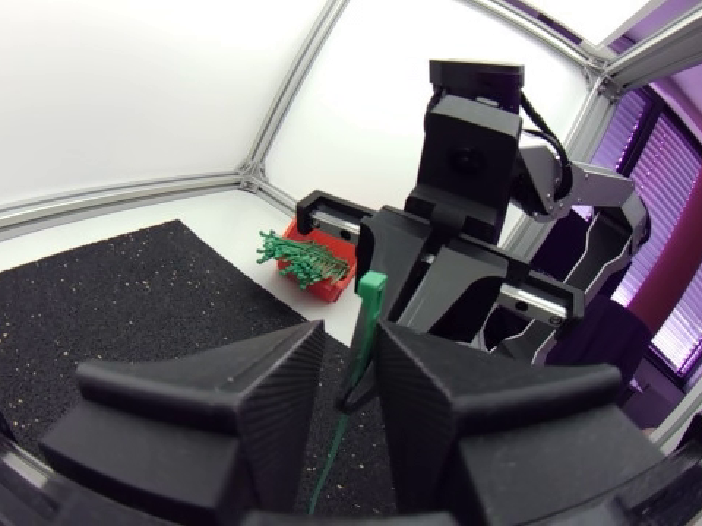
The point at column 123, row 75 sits 379mm from the camera.
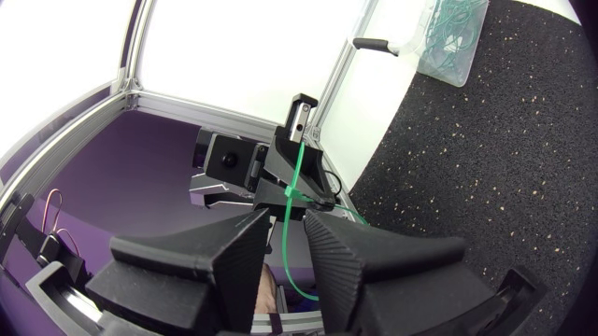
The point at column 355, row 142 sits 586mm from the camera.
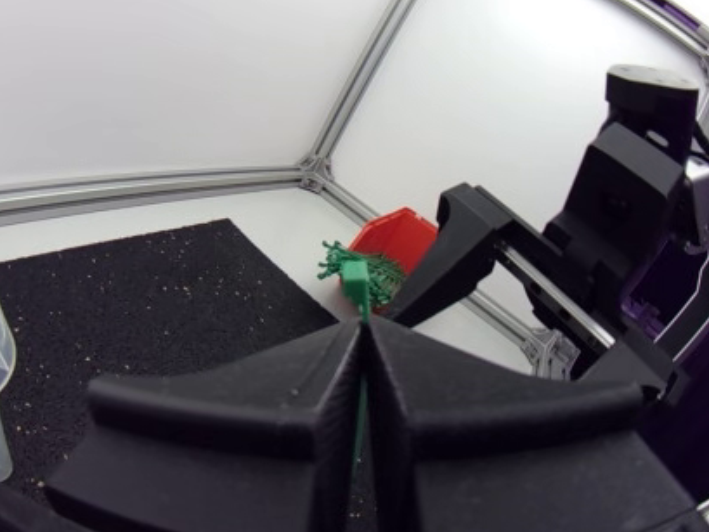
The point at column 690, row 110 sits 130mm from the camera.
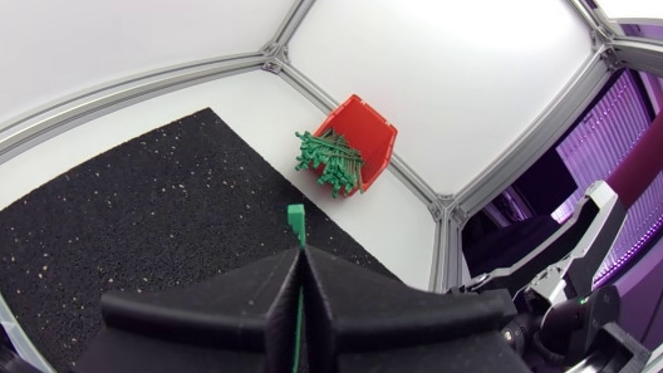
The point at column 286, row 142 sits 597mm from the camera.
